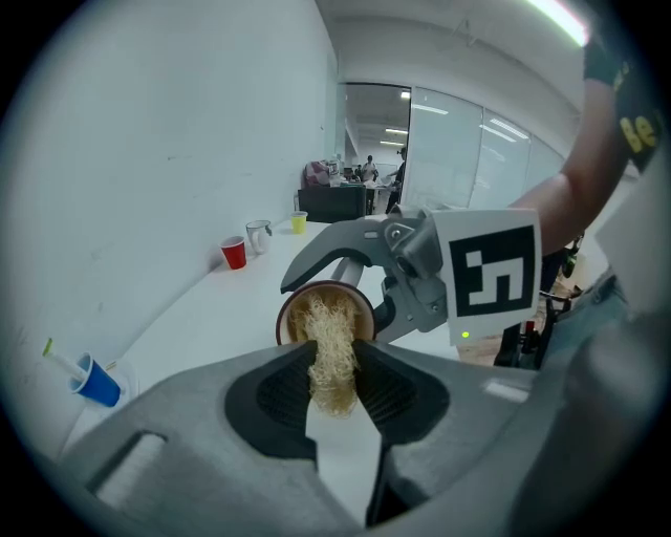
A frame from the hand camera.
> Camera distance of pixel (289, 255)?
49.0 centimetres
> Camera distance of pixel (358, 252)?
12.9 centimetres
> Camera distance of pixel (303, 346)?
8.9 centimetres
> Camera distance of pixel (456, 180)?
185.0 centimetres
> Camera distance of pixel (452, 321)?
9.2 centimetres
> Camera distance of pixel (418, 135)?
163.4 centimetres
